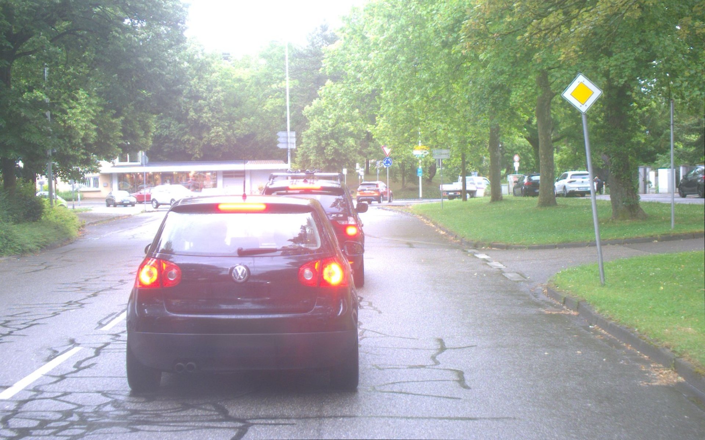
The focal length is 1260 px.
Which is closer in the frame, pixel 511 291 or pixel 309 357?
pixel 309 357

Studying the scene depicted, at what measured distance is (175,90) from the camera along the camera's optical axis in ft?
120

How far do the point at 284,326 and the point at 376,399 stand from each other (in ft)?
3.48

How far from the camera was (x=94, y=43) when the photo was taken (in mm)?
40098

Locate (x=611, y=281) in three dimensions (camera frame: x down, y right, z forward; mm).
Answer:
(951, 3780, 18230)

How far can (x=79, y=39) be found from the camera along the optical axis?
132ft

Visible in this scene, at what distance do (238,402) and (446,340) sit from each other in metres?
4.25

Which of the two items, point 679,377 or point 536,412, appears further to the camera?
point 679,377

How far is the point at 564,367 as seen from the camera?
36.5 ft

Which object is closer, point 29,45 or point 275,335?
point 275,335

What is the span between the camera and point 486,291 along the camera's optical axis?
18668 millimetres

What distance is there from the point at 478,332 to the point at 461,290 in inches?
192

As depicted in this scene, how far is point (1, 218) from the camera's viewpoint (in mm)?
31081

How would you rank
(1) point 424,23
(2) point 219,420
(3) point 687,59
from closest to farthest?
(2) point 219,420, (3) point 687,59, (1) point 424,23

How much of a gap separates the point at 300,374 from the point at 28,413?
1890mm

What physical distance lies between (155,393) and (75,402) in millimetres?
566

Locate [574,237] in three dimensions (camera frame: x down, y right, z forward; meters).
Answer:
(0.52, 5.29, 29.67)

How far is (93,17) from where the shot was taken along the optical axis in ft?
116

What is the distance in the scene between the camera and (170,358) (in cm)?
875

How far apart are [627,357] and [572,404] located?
2.89 metres

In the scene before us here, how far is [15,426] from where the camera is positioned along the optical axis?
319 inches

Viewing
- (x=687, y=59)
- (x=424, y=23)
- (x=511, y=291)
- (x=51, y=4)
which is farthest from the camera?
(x=424, y=23)

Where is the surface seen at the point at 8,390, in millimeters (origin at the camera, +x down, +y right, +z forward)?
(1341, -2637, 9703)
